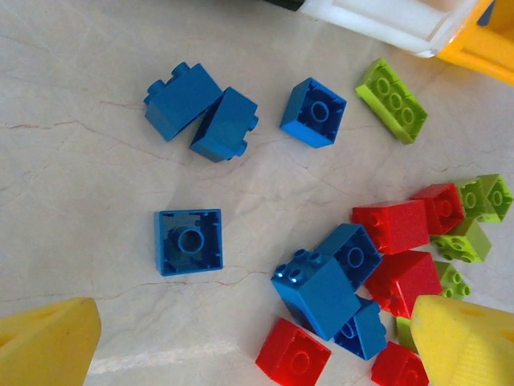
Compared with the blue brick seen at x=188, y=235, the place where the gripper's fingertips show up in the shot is lower.
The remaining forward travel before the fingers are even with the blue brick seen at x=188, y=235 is 69 mm.
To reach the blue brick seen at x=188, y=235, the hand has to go left.
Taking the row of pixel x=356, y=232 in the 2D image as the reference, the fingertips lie below it.
